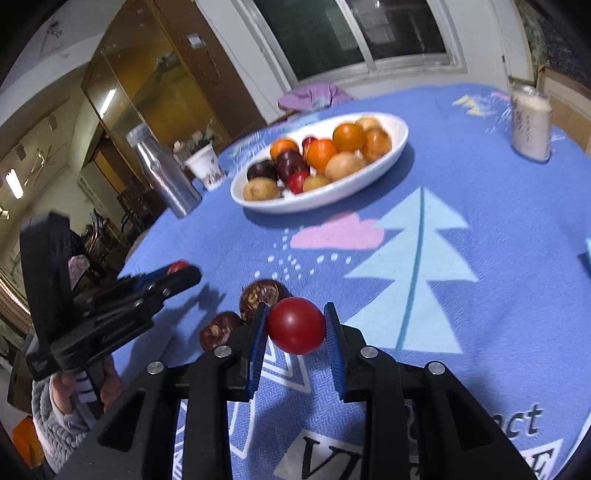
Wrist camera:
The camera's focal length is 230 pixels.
> Which one is less deep in the scene, point (x=263, y=107) or point (x=300, y=394)?
Point (x=300, y=394)
> Which one is less deep in the scene, point (x=418, y=240) or point (x=134, y=328)?
Point (x=134, y=328)
> Which one is less deep in the scene, point (x=289, y=395) or point (x=214, y=94)?
Point (x=289, y=395)
> What's the spatial distance between point (x=380, y=66) and point (x=300, y=394)?
1554 mm
> point (x=380, y=66) further than 500 mm from cam
True or false?
True
> distance point (x=289, y=395) and point (x=134, y=328)
108 mm
> Any idea how far point (x=418, y=240) is from point (x=263, y=107)?
1561 mm
